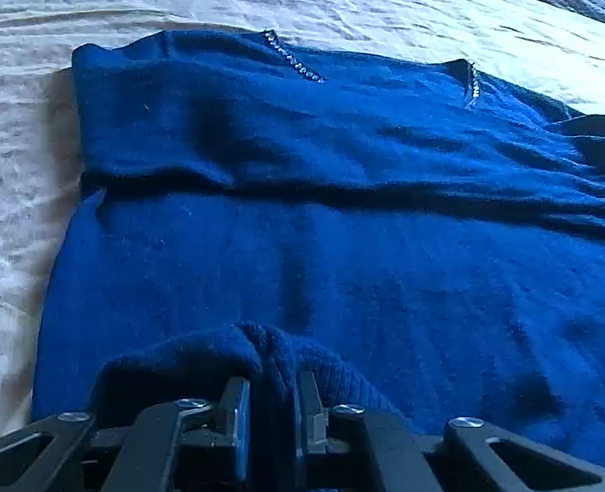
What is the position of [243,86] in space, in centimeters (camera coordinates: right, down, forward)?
(-3.6, -9.9, 32.6)

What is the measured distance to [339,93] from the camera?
1.203 ft

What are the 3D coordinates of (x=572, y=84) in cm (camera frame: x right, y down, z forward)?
(30.4, -18.1, 53.4)

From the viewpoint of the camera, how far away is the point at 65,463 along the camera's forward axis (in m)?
0.07

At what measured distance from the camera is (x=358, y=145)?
330 millimetres

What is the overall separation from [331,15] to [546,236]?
329 millimetres

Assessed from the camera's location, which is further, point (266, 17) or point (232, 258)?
point (266, 17)

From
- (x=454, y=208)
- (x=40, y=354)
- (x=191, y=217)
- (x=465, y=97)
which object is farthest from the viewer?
(x=465, y=97)

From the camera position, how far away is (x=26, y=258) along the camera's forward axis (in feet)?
0.76

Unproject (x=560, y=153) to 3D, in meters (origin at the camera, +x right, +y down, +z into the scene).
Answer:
(0.201, -0.071, 0.383)

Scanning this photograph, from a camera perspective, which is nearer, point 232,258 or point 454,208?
point 232,258

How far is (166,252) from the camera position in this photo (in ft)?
0.81

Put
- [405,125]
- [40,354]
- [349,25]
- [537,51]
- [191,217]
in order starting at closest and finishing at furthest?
[40,354], [191,217], [405,125], [349,25], [537,51]

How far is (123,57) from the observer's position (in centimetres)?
34.4

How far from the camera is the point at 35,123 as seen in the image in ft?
1.00

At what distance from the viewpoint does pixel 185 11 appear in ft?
1.49

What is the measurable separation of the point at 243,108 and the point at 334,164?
0.210ft

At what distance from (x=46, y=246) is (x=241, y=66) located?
0.724 feet

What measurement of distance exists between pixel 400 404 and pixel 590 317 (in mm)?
135

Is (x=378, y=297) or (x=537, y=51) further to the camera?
(x=537, y=51)

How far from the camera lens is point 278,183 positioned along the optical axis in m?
0.29

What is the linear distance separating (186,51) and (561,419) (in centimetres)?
35.6

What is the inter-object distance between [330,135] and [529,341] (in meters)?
0.17
